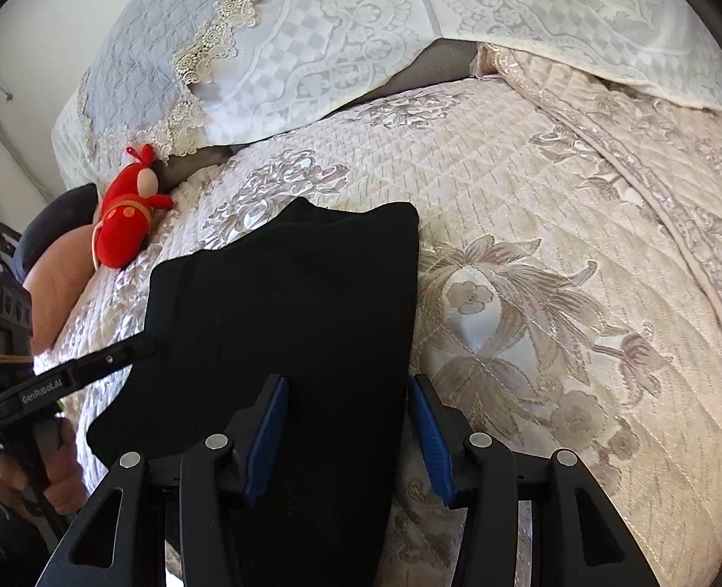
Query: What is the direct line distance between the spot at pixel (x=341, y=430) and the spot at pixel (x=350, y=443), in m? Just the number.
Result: 0.007
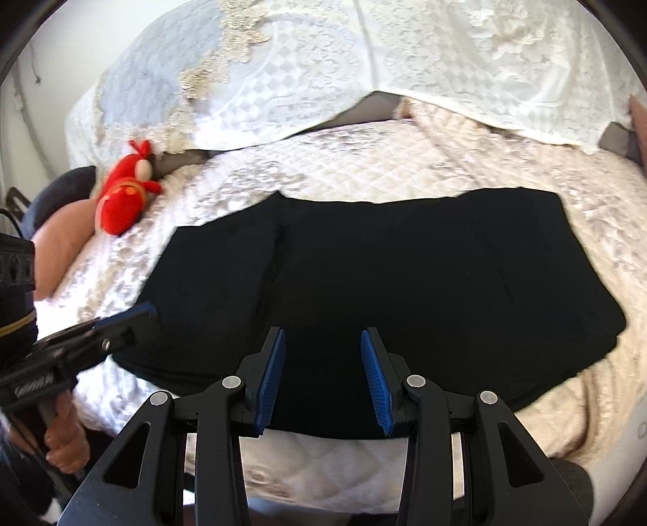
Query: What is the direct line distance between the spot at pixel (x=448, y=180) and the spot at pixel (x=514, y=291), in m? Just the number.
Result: 0.173
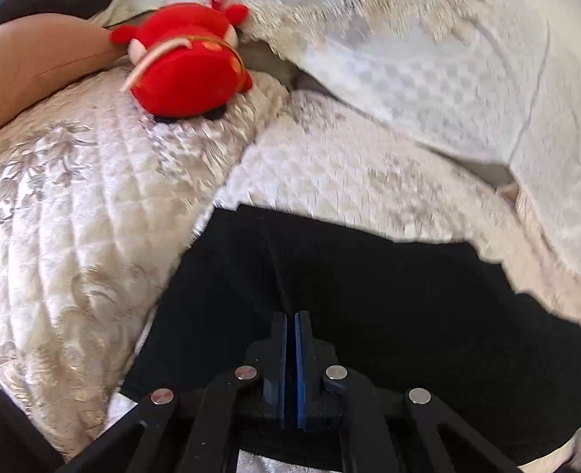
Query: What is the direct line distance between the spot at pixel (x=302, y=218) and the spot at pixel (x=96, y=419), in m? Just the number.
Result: 0.212
